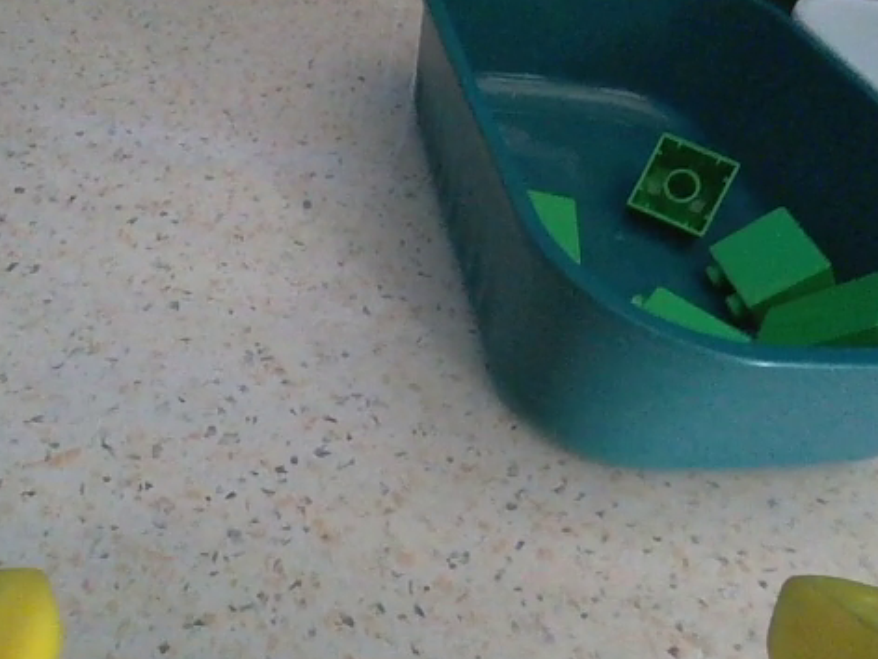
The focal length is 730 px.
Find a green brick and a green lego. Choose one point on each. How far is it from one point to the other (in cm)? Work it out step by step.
Green brick: pixel (867, 311), depth ~ 20.2 cm
Green lego: pixel (685, 181), depth ~ 28.5 cm
Offset across the image ~ 5.9 cm
Depth offset = 28.5 - 20.2 = 8.3 cm
Distance = sqrt(offset across the image**2 + depth offset**2) = sqrt(5.9**2 + 8.3**2) = 10.2 cm
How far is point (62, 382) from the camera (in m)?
0.197
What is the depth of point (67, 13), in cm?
33.7
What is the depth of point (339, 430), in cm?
20.2
